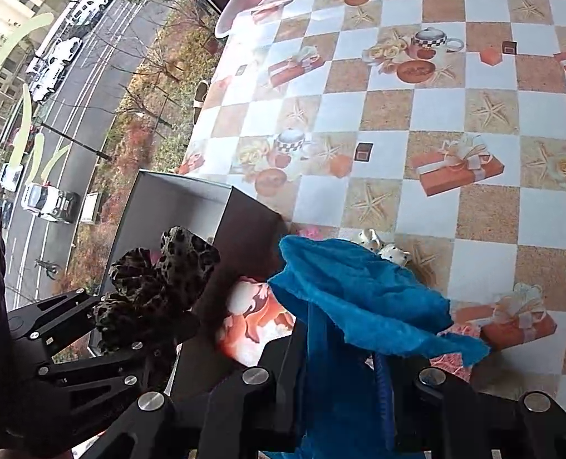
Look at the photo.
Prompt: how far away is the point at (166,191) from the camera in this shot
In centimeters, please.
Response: 52 centimetres

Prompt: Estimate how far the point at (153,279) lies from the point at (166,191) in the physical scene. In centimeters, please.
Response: 34 centimetres

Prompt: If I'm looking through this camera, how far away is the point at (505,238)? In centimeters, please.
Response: 29 centimetres

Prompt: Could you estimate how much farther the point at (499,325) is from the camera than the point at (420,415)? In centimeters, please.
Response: 20 centimetres

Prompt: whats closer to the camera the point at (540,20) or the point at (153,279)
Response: the point at (153,279)

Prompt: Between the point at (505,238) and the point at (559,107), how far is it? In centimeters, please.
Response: 17 centimetres

